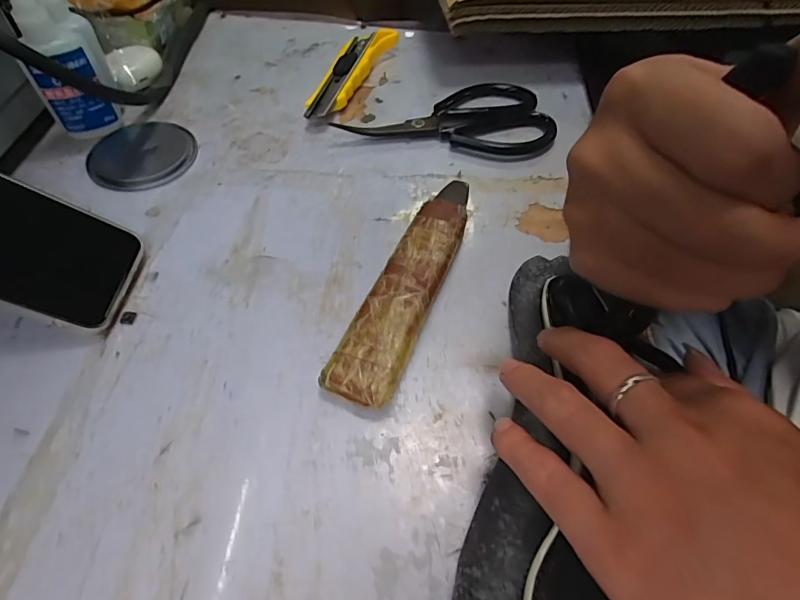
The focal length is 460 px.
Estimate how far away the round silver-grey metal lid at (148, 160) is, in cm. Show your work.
Edge pixels: (85, 165), (197, 147)
Physical span across the line of sight ≈ 9.1 cm
Span in the image = √((197 − 85)² + (165 − 147)²) = 113 px
Distance = focal length × physical span / span in the image = 460 × 9.1 / 113 = 37.0 cm
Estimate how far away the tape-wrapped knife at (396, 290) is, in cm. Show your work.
Edge pixels: (458, 179), (348, 400)
Physical span across the line of sight ≈ 16.0 cm
Span in the image = √((458 − 348)² + (400 − 179)²) = 247 px
Distance = focal length × physical span / span in the image = 460 × 16.0 / 247 = 29.8 cm
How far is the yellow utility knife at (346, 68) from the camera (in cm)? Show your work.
Edge pixels: (382, 28), (308, 119)
Physical span across the line of sight ≈ 10.9 cm
Span in the image = √((382 − 308)² + (119 − 28)²) = 117 px
Distance = focal length × physical span / span in the image = 460 × 10.9 / 117 = 42.9 cm
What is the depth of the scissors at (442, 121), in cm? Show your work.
Edge pixels: (328, 123), (528, 157)
Physical span across the line of sight ≈ 17.4 cm
Span in the image = √((528 − 328)² + (157 − 123)²) = 203 px
Distance = focal length × physical span / span in the image = 460 × 17.4 / 203 = 39.4 cm
